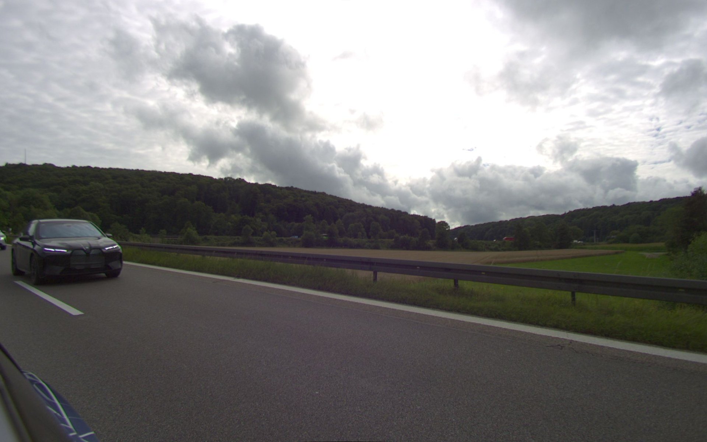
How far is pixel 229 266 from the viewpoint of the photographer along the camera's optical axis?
11.2m

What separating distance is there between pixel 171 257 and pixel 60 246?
3387 millimetres

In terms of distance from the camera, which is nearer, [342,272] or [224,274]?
[342,272]

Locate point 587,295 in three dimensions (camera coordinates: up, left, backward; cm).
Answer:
(-119, -389, -596)

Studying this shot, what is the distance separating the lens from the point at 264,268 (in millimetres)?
9967

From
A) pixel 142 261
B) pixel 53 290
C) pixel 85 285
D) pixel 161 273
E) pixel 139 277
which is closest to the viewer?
pixel 53 290

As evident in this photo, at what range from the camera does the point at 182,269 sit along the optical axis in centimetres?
1274

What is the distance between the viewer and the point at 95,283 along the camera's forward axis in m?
9.72

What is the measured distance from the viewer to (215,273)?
11263mm

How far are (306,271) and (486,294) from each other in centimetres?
3299

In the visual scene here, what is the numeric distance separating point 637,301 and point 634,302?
7 cm

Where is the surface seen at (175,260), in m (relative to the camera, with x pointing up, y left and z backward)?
(-1.45, 6.37, -13.57)

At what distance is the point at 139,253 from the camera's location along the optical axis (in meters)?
16.3

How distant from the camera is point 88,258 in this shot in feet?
39.1

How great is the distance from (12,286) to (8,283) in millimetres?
807

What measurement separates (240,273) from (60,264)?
5.91m

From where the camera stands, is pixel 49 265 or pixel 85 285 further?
pixel 49 265

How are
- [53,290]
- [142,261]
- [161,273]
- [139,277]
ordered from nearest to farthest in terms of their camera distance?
[53,290]
[139,277]
[161,273]
[142,261]

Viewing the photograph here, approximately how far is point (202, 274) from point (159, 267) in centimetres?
342

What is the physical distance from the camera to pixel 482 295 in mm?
36171

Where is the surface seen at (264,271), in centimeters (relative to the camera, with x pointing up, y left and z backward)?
(-134, 221, -977)

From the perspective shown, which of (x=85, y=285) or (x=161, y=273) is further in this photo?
(x=161, y=273)

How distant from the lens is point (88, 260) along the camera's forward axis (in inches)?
471
